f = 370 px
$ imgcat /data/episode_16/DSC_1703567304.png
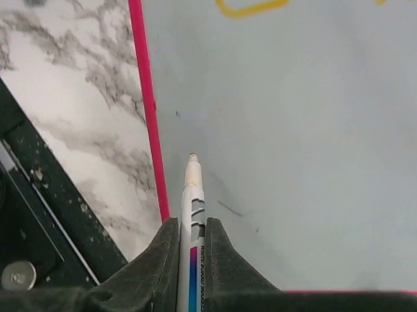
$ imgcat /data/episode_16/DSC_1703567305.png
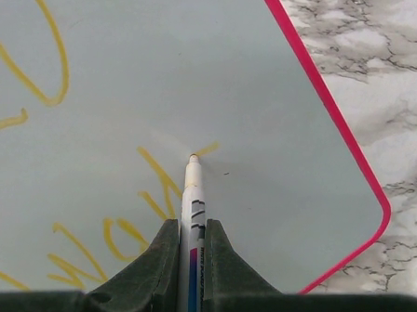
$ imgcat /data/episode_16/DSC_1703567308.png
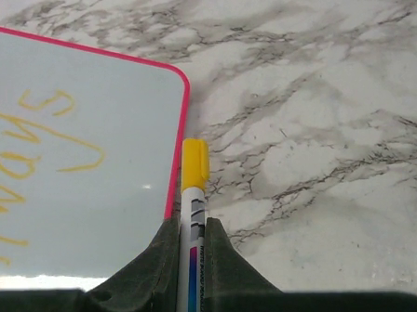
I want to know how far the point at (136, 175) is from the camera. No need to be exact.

approx. 0.31 m

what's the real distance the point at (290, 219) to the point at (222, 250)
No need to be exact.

approx. 0.21 m

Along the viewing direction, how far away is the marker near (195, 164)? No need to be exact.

approx. 0.17 m

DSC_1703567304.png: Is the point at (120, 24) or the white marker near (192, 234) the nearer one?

the white marker near (192, 234)

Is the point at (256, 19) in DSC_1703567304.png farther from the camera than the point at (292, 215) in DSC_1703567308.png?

no

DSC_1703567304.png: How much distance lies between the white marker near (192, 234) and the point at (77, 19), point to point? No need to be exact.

approx. 0.37 m

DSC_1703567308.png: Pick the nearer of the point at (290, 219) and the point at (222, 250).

the point at (222, 250)

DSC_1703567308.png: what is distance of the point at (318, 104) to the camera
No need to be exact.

approx. 0.34 m

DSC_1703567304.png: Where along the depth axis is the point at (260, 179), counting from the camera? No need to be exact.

approx. 0.21 m

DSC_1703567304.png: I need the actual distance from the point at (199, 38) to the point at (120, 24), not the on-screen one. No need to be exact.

approx. 0.27 m

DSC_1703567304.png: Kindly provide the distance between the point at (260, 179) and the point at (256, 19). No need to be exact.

approx. 0.09 m

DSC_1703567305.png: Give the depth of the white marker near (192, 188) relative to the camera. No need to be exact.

approx. 0.16 m

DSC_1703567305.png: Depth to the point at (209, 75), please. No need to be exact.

approx. 0.17 m

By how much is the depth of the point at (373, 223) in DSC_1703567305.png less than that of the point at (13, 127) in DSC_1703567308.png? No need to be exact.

0.07 m

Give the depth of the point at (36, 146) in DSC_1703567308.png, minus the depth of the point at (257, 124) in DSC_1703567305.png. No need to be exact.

0.12 m

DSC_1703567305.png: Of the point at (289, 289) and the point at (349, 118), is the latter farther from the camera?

yes

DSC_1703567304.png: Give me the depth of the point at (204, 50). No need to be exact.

approx. 0.18 m

